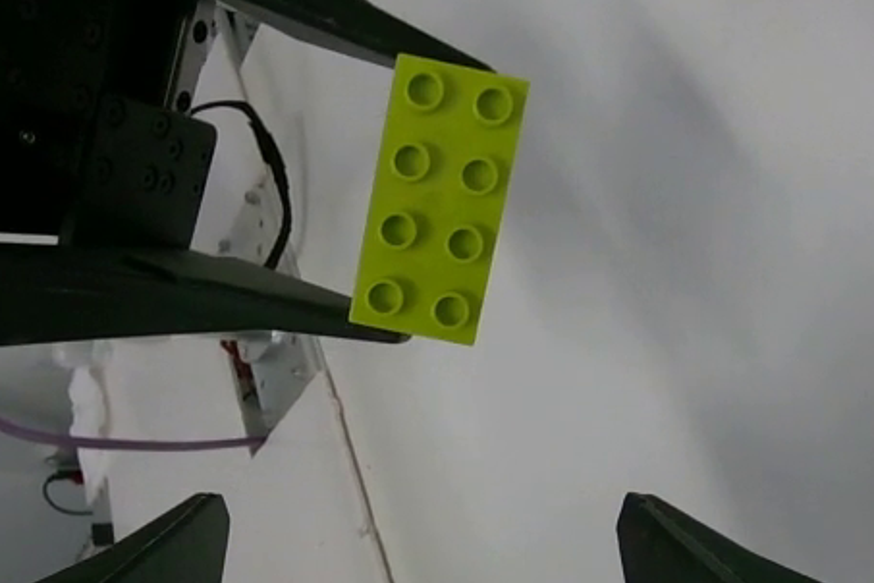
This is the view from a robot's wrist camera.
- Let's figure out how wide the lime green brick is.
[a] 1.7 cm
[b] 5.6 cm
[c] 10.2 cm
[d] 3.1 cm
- d
